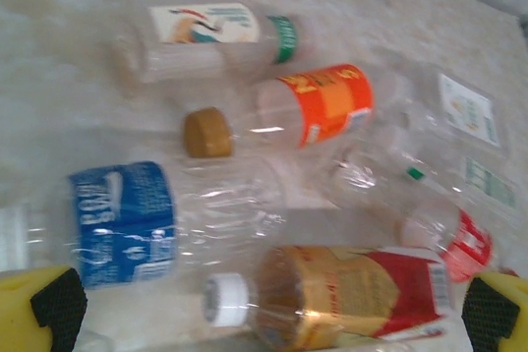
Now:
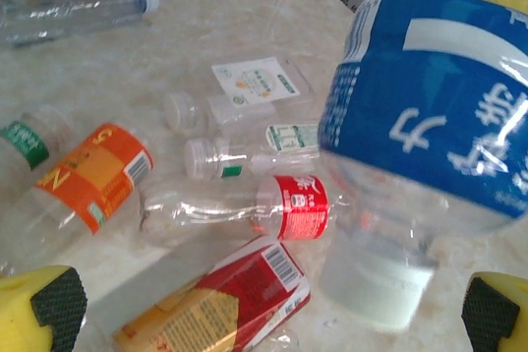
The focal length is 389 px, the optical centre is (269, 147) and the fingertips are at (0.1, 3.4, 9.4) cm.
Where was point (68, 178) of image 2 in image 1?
[313, 91]
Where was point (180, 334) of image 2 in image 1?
[347, 287]
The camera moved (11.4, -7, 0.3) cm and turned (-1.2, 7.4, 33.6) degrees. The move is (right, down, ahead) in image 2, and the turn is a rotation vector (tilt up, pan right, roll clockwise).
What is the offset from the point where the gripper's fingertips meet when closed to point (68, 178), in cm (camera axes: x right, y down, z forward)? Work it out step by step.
Match in image 1: (313, 91)
Lens distortion: small
With the camera's turn undone = (313, 91) rotated by (1.2, -7.4, -33.6) degrees = (225, 82)
Disparity in x = 225 - 68 = 157 px
Pixels from centre = 225 - 269 = -44 px
Depth = (focal length × move right - pixels from centre × move ahead) / disparity = (389 × 11.4 - (-44) × 0.3) / 157 = (4434.6 - (-13.2)) / 157 = 4447.8 / 157 = 28.3 cm
Right of the camera ≈ -14.8 cm
Down from the camera ≈ 2.3 cm
From the fingertips = (right, down, depth) - fingertips = (-14.8, 2.3, 28.3) - (0.1, 3.4, 9.4) = (-14.9, -1.1, 18.9) cm
Would the fingertips close on that exact spot? no
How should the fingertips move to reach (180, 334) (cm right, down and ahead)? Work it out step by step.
Match in image 1: (347, 287)
Lens distortion: small
With the camera's turn undone = (347, 287) rotated by (1.2, -7.4, -33.6) degrees = (358, 224)
Disparity in x = 358 - 180 = 178 px
Pixels from centre = 358 - 269 = 89 px
Depth = (focal length × move right - pixels from centre × move ahead) / disparity = (389 × 11.4 - 89 × 0.3) / 178 = (4434.6 - 26.7) / 178 = 4407.9 / 178 = 24.8 cm
Right of the camera = (x - centre x) × depth / focal length = (180 - 269) × 24.8 / 389 = -5.7 cm
Down from the camera = (y - centre y) × depth / focal length = (334 - 147) × 24.8 / 389 = 11.9 cm
From the fingertips = (right, down, depth) - fingertips = (-5.7, 11.9, 24.8) - (0.1, 3.4, 9.4) = (-5.8, 8.5, 15.4) cm
Would the fingertips close on that exact spot? no
